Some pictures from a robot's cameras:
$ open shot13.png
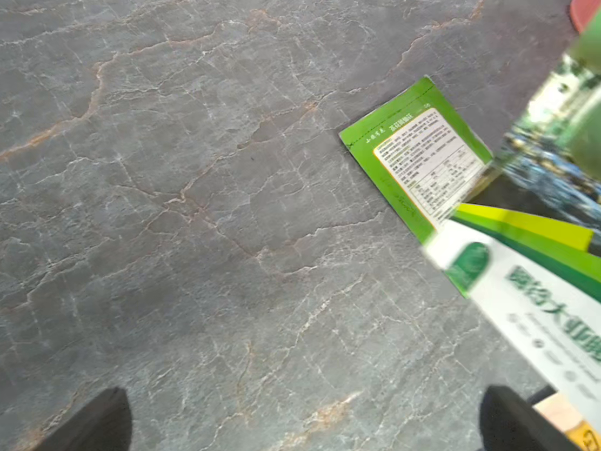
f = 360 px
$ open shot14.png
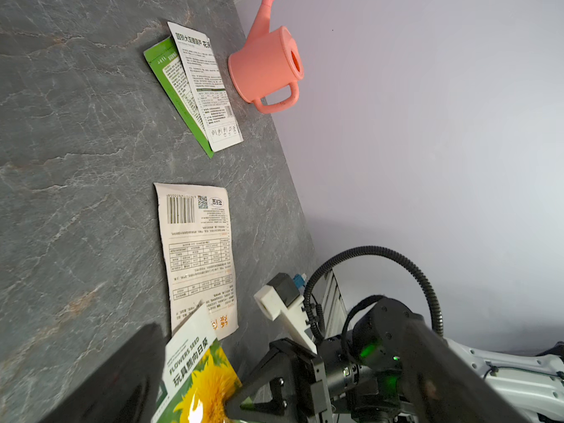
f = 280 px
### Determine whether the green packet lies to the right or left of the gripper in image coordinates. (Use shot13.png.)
right

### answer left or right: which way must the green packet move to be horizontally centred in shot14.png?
right

